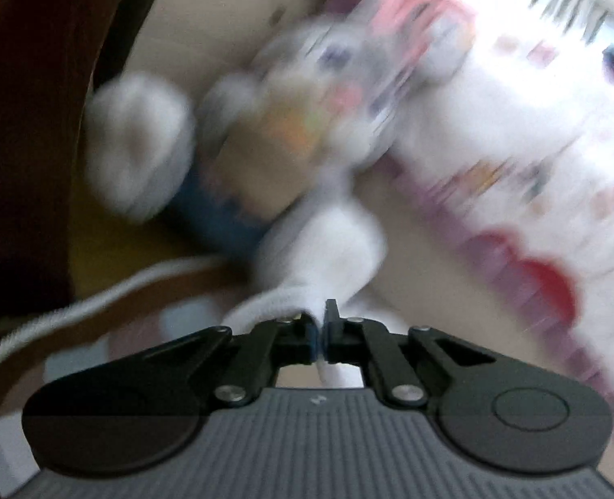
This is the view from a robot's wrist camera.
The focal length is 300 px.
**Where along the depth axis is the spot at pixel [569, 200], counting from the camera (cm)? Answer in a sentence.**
The spot at pixel [569, 200] lies at roughly 28.3 cm from the camera.

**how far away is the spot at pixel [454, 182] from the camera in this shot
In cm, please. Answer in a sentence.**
From the viewpoint of this photo, the spot at pixel [454, 182] is 36.7 cm away.

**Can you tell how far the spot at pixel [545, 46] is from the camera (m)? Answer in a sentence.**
In this image, the depth of the spot at pixel [545, 46] is roughly 0.281 m.

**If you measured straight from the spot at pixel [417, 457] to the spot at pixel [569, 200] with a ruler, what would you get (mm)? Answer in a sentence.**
In the real scene, the spot at pixel [417, 457] and the spot at pixel [569, 200] are separated by 413 mm, point to point.

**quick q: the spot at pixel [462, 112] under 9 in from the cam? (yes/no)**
No.

